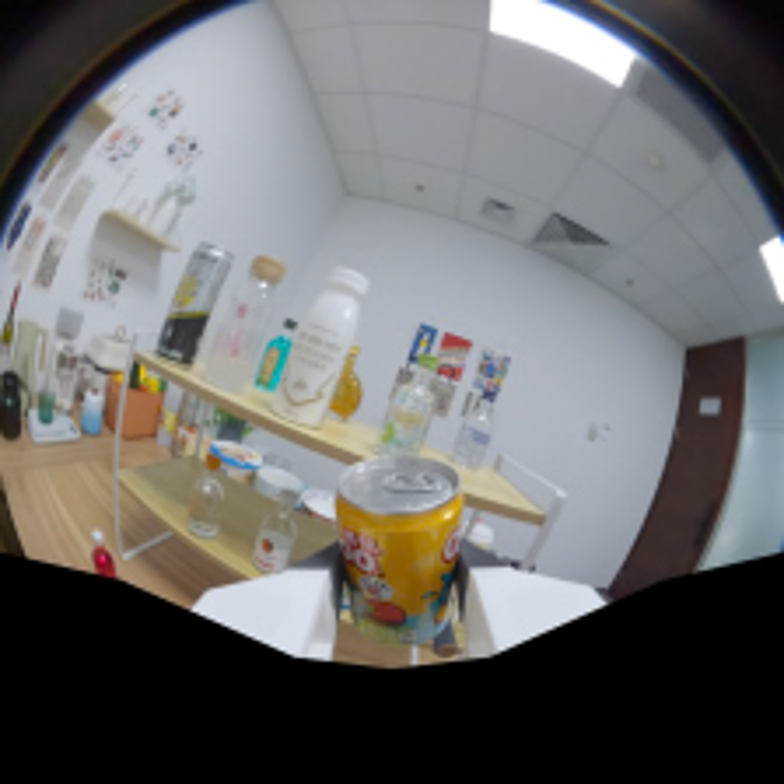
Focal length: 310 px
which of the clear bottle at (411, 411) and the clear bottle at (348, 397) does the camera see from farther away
clear bottle at (348, 397)
